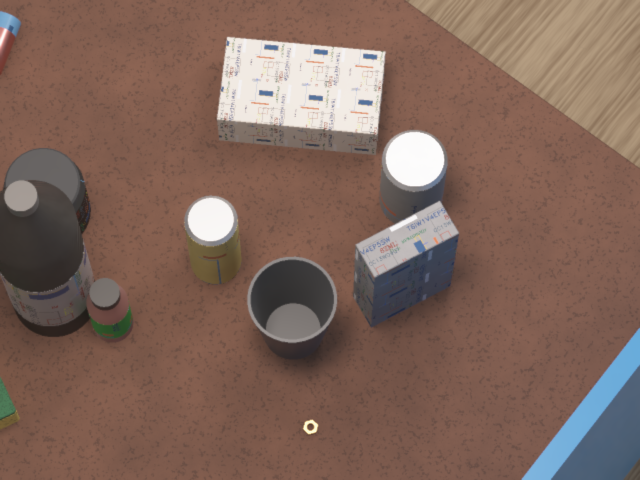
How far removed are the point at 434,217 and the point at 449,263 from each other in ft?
0.30

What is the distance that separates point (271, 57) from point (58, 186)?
26.6 cm

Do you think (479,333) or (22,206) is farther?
(479,333)

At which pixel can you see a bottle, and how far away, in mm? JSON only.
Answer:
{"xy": [109, 310], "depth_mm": 2459}

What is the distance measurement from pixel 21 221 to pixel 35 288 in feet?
0.40

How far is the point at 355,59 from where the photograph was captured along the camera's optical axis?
257.7cm

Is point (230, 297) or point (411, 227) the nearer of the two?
point (411, 227)

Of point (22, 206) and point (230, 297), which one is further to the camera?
point (230, 297)

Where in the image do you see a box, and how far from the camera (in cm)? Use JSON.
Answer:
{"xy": [301, 95], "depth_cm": 256.4}

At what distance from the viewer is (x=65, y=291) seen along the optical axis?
242.1 cm

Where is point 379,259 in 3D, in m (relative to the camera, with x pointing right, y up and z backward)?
(0.058, -0.019, -2.391)

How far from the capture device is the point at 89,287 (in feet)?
8.16

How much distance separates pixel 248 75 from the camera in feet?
8.44

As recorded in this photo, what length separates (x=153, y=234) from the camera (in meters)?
2.58

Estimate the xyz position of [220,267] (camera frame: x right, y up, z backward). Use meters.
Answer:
(-0.101, -0.028, -2.507)

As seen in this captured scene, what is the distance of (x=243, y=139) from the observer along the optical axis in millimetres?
2604

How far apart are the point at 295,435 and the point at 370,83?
1.228 ft

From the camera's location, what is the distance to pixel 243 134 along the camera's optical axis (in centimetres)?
259.0

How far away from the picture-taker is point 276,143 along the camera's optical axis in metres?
2.60
